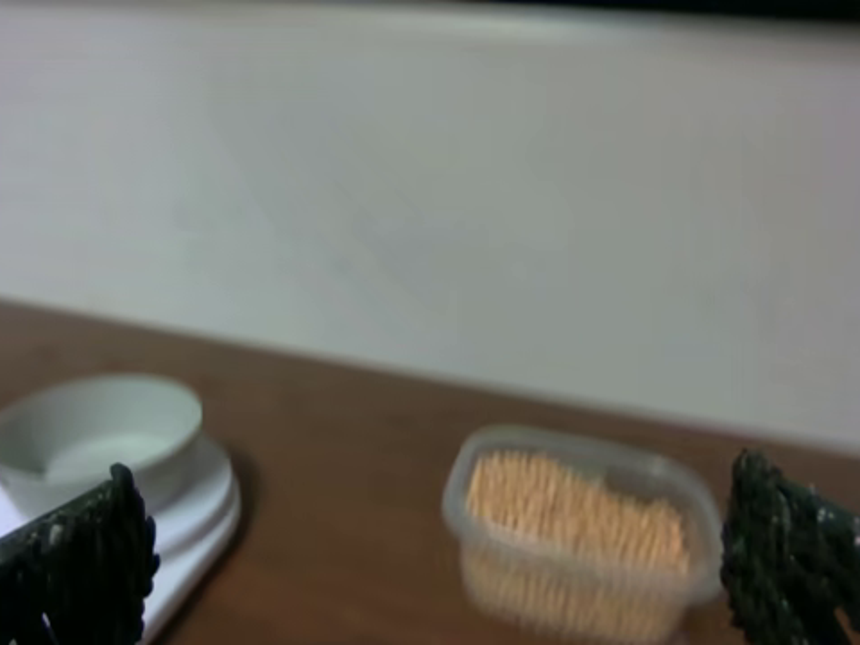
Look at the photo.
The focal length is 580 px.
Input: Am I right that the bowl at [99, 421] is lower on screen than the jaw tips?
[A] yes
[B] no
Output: [B] no
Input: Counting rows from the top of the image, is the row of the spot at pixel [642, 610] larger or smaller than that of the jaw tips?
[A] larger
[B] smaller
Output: [A] larger
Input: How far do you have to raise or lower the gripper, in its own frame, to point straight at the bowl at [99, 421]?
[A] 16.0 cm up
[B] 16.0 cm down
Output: [B] 16.0 cm down
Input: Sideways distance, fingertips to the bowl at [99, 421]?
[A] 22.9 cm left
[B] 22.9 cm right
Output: [A] 22.9 cm left
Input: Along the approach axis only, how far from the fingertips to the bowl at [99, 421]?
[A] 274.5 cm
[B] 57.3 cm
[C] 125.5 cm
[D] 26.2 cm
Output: [D] 26.2 cm
